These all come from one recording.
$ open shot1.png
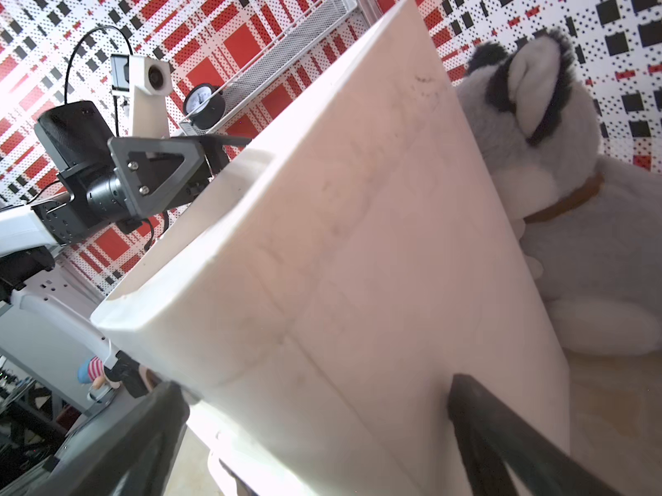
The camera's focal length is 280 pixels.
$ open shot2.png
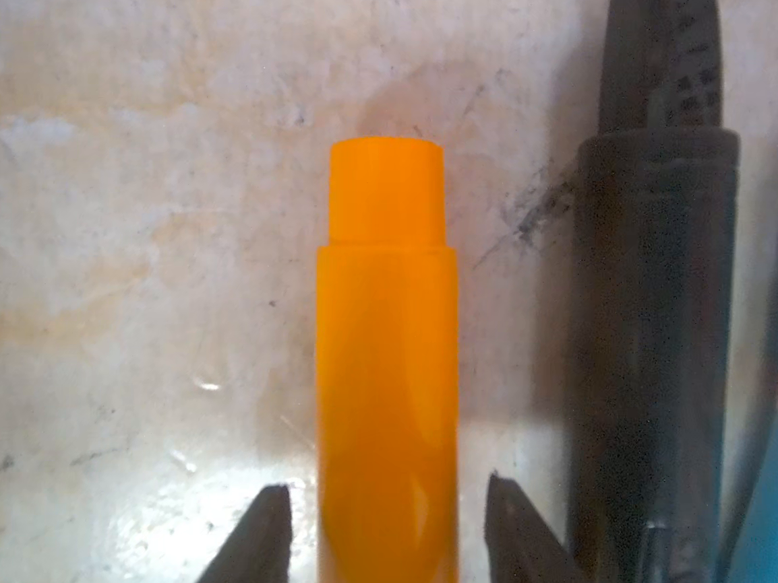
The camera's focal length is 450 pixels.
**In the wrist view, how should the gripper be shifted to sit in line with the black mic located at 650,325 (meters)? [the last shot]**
right 0.055, up 0.036

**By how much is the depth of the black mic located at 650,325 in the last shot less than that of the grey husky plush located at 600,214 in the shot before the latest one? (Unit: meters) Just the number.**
0.096

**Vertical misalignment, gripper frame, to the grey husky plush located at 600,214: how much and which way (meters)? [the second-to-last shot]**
up 0.020

